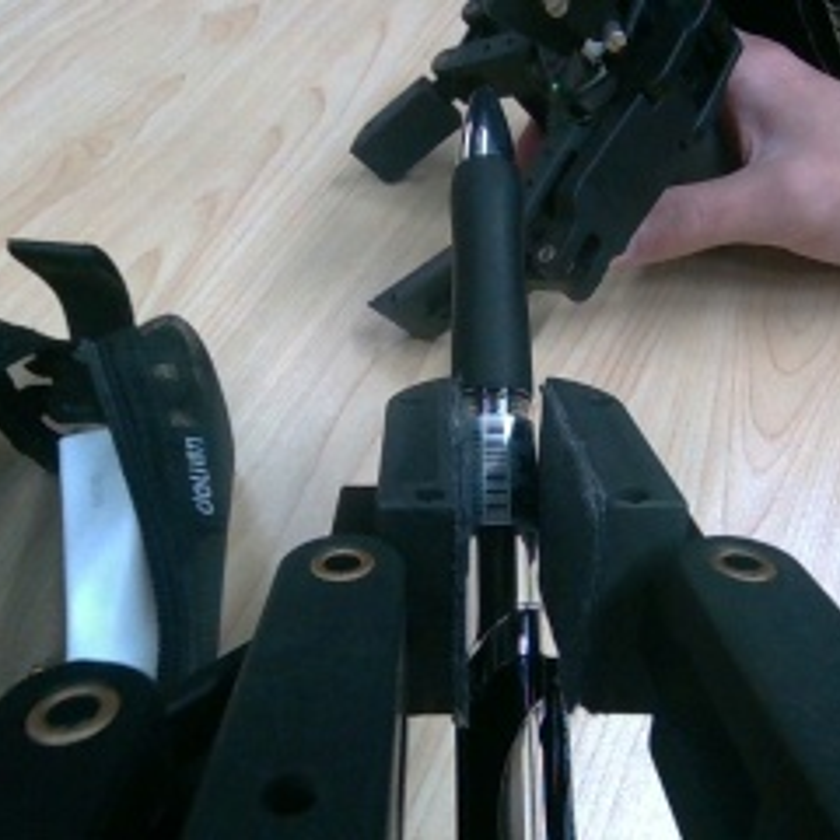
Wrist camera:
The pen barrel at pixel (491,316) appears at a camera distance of 11.1 centimeters.
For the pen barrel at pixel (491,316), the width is 1.0 centimeters.
